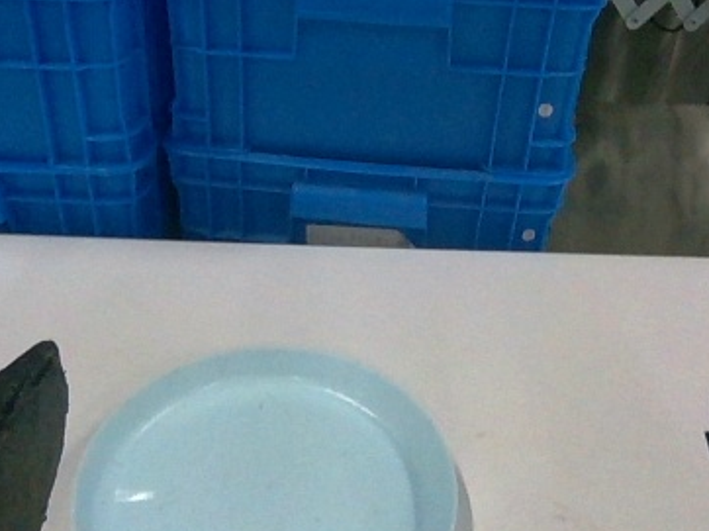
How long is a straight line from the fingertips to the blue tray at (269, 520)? 12.0 inches.
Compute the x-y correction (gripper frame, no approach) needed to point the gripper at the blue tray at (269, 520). Left 1.4 inches; down 9.9 inches.
